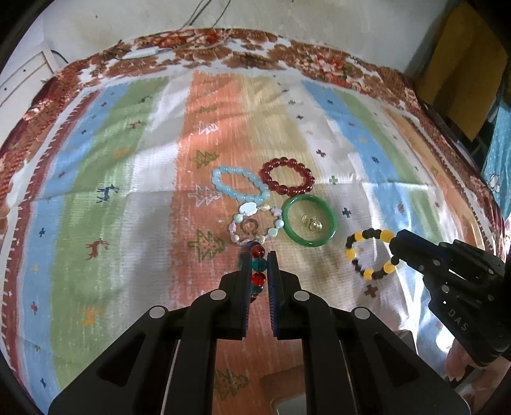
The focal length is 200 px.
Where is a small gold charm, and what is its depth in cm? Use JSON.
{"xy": [313, 223], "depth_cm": 23.7}
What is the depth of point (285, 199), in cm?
25.5
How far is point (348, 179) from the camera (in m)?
0.29
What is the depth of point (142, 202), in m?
0.21
